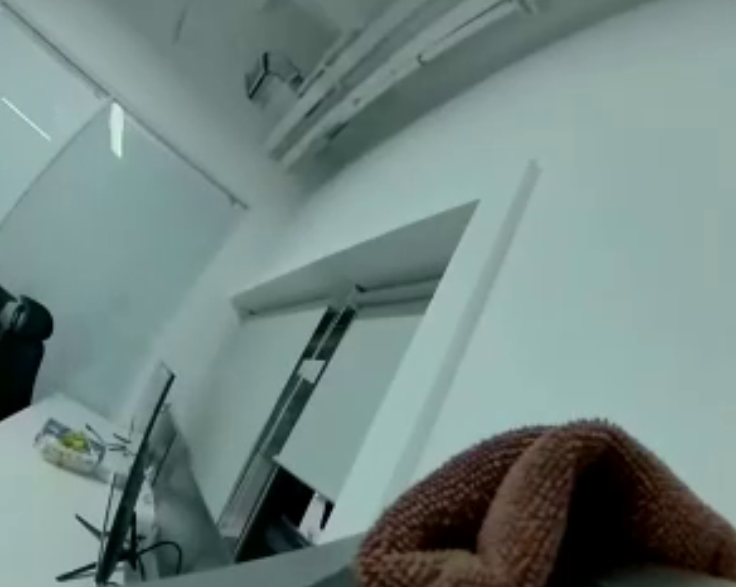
Prompt: What's the camera depth reading for point x=679, y=570 (cm)? A rough figure will do. Just the number.
Response: 5

Prompt: What's the distance from my viewpoint to point x=187, y=371 (cm)? A rough figure will do. Just the number.
Response: 239

Prompt: Give me the range from the camera to point x=442, y=366. Measure in cm. A rough figure will do. Just the number.
Response: 52

Prompt: Need to know the nearer one: point x=656, y=134 or point x=628, y=238.
Response: point x=628, y=238

Prompt: Find out if point x=659, y=540 is farther than 3.3cm from the camera
Reply YES or NO.
Response: YES.

Prompt: Is point x=580, y=253 less than 60cm out from the lens? Reply YES or NO.
Response: YES.

